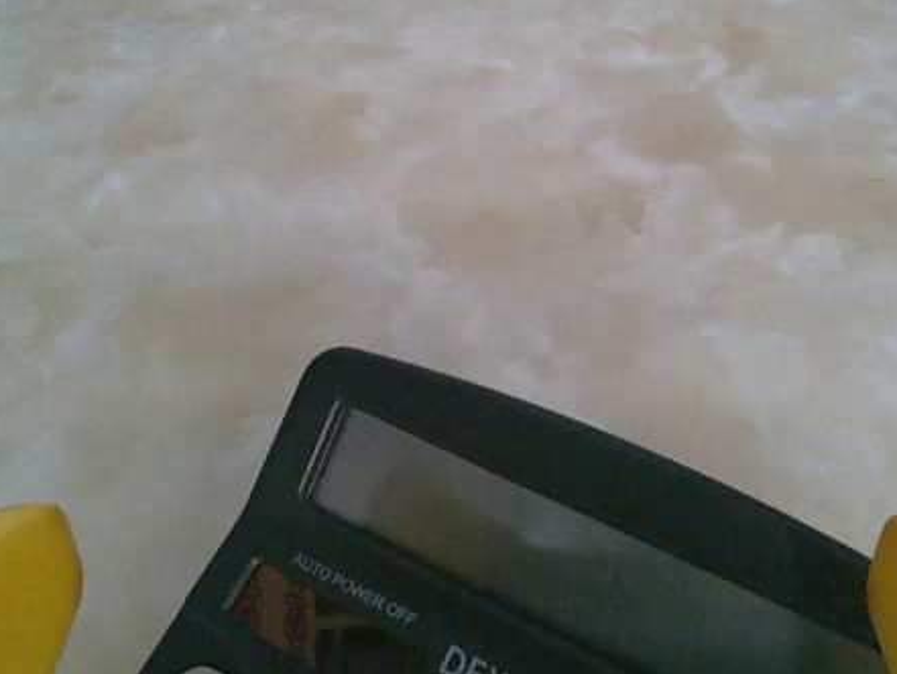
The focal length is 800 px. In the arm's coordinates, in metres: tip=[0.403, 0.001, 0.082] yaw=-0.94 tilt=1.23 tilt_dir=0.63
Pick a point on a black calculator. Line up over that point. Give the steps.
Black calculator: pixel (452, 565)
Where the gripper would land: (469, 670)
Gap right in the image ≈ -0.002 m
Gap up in the image ≈ 0.015 m
Image right, in the arm's axes = (cos(yaw), sin(yaw)) = (cos(-0.94), sin(-0.94)) = (0.590, -0.808)
Image up, in the arm's axes = (-sin(yaw), cos(yaw)) = (0.808, 0.590)
Move = gap right * image right + gap up * image up = -0.002 * (0.590, -0.808) + 0.015 * (0.808, 0.590) = (0.011, 0.010) m
New position = tip + move = (0.403, 0.001) + (0.011, 0.010) = (0.414, 0.011) m
Distance to move = sqrt(0.011^2 + 0.010^2) = 0.015 m
Lined up before moving (within 0.02 m)? 0.015 < 0.02, so yes
